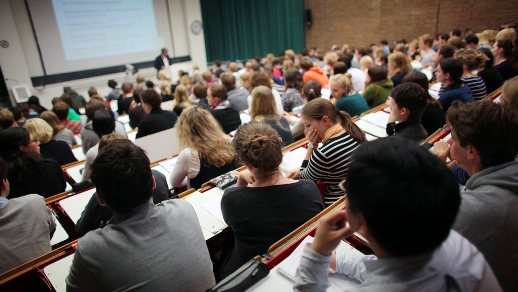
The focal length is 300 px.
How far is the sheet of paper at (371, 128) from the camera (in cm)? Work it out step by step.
Edge pixels: (354, 122), (387, 135)
Real size: about 33.0 cm
Size in the image = sqrt((387 - 354)^2 + (135 - 122)^2) = 35 px
Distance = focal length * real size / size in the image = 300 * 33.0 / 35 = 282.9 cm
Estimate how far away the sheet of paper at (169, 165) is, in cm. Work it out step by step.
Edge pixels: (177, 156), (166, 169)
Real size: about 15.2 cm
Size in the image = sqrt((177 - 166)^2 + (169 - 156)^2) = 17 px
Distance = focal length * real size / size in the image = 300 * 15.2 / 17 = 268.2 cm
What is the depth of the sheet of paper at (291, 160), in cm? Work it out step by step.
Edge pixels: (279, 165), (306, 153)
Real size: about 23.0 cm
Size in the image = sqrt((306 - 279)^2 + (165 - 153)^2) = 30 px
Distance = focal length * real size / size in the image = 300 * 23.0 / 30 = 230.0 cm
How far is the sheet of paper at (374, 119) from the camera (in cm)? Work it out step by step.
Edge pixels: (360, 117), (386, 127)
Real size: about 27.5 cm
Size in the image = sqrt((386 - 360)^2 + (127 - 117)^2) = 28 px
Distance = focal length * real size / size in the image = 300 * 27.5 / 28 = 294.6 cm
